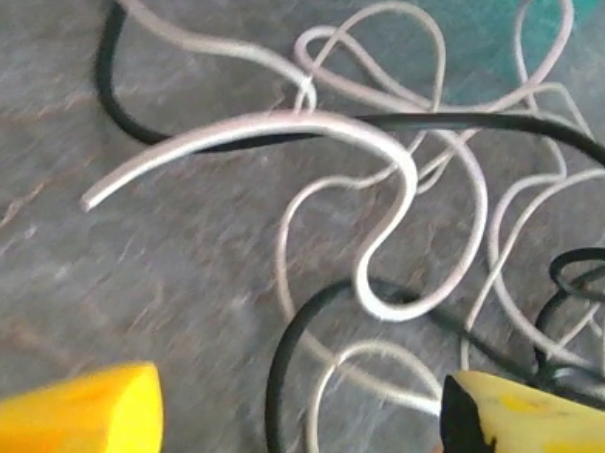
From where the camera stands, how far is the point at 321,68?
17.2cm

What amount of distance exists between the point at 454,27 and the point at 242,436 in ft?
0.579

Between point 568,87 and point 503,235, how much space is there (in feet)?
0.381

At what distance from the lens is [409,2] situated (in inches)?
8.51

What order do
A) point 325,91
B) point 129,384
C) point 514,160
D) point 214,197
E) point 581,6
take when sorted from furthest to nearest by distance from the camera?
point 581,6, point 514,160, point 325,91, point 214,197, point 129,384

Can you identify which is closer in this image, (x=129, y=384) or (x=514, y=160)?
(x=129, y=384)

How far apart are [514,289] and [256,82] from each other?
10.2cm

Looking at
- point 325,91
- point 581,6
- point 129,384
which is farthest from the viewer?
point 581,6

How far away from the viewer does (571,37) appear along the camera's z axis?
301 mm

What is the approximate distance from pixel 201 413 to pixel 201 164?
0.052 meters

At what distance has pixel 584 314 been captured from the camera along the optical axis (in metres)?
0.208

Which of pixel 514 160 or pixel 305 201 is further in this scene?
pixel 514 160

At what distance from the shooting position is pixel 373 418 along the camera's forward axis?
0.138m

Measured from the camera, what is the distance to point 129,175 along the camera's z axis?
0.381 feet

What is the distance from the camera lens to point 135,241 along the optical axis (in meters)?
0.118

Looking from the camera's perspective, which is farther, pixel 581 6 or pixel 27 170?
pixel 581 6

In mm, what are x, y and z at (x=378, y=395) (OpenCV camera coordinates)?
(17, 38, 141)

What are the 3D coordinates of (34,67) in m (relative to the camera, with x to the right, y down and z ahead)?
(-0.053, -0.032, 0.117)

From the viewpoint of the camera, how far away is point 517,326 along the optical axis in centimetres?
17.8

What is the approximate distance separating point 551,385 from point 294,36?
0.119 metres

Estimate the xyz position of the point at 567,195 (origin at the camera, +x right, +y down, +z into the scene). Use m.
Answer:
(0.101, -0.012, 0.233)

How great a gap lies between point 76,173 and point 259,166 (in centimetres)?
4.4

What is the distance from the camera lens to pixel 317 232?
14.8cm
